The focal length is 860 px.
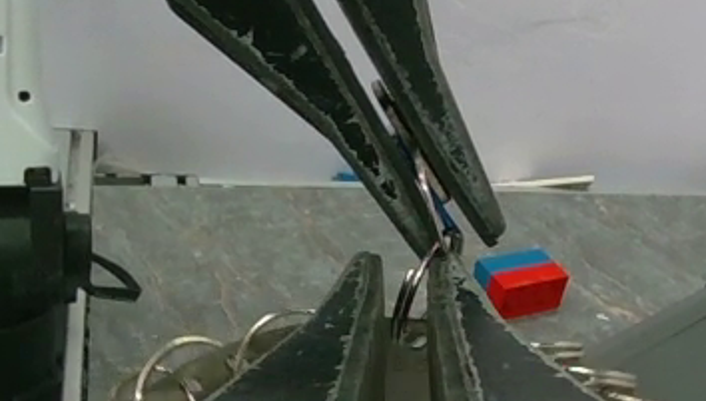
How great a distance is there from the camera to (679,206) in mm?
857

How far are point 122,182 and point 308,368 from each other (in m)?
0.689

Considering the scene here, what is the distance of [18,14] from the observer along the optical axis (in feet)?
1.338

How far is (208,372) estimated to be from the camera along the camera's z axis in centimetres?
54.7

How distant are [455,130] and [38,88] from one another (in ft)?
1.090

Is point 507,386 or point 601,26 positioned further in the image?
point 601,26

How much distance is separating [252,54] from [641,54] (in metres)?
0.813

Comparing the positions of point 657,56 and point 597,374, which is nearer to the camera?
point 597,374

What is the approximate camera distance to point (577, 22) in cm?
82.6

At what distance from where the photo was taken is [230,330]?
1.938ft

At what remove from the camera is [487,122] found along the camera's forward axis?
86.8 cm

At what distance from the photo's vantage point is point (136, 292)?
52.3cm

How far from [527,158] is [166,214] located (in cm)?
39.7

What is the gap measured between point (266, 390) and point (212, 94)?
28.09 inches

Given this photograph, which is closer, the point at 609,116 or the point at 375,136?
the point at 375,136

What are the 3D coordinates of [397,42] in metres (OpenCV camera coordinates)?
(0.007, -0.023, 0.126)

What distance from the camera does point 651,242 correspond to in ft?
2.575

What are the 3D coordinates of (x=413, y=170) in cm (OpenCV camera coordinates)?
(1.0, -0.5, 14.0)

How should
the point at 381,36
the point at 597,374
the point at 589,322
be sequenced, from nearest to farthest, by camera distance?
the point at 381,36 < the point at 597,374 < the point at 589,322

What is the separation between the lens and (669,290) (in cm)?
72.0

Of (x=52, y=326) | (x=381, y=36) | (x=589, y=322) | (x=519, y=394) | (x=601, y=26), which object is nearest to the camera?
(x=519, y=394)

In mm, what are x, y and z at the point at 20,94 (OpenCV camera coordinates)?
(-157, -51, 420)

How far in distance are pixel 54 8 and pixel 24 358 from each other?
1.123 feet
